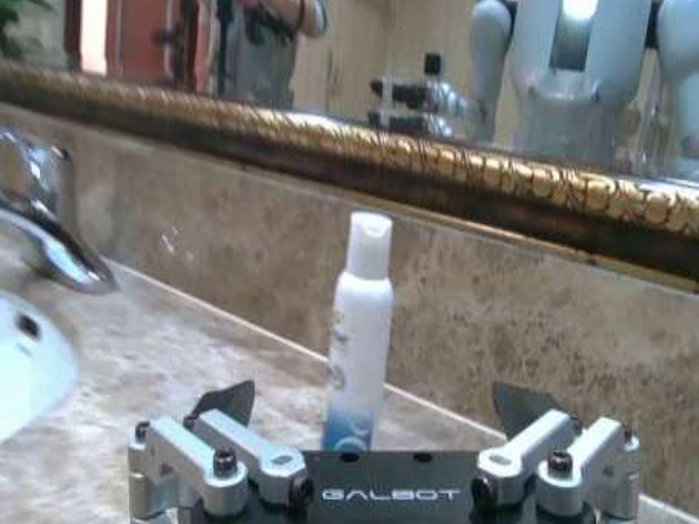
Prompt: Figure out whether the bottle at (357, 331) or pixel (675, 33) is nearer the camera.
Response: bottle at (357, 331)

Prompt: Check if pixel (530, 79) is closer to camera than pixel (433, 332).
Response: no

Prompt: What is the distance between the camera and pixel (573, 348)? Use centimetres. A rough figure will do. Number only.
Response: 40

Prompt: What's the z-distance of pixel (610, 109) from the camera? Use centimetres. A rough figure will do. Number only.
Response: 109

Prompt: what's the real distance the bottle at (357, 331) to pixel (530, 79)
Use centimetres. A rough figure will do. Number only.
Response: 96

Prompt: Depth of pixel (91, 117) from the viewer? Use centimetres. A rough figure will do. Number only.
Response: 65

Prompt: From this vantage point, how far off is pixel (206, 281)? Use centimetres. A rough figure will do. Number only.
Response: 58

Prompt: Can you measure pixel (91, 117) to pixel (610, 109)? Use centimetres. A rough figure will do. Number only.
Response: 102

